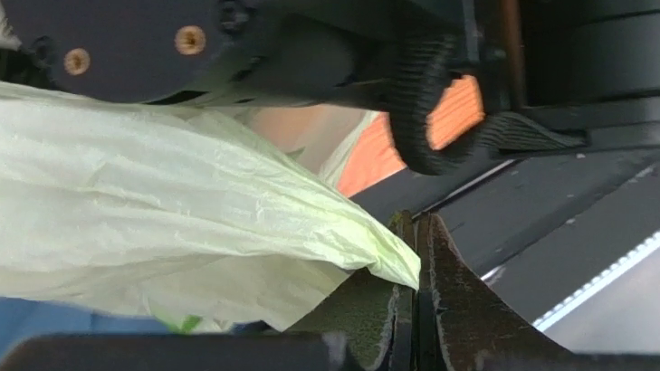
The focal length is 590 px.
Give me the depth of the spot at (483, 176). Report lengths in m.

0.437 m from the camera.

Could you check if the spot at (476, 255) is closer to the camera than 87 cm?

Yes

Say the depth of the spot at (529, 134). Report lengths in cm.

Estimated at 14.0 cm.

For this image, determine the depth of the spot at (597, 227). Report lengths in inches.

About 18.1 in from the camera.

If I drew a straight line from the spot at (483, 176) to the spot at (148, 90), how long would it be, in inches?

I get 14.6 in.

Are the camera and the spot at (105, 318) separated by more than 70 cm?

No

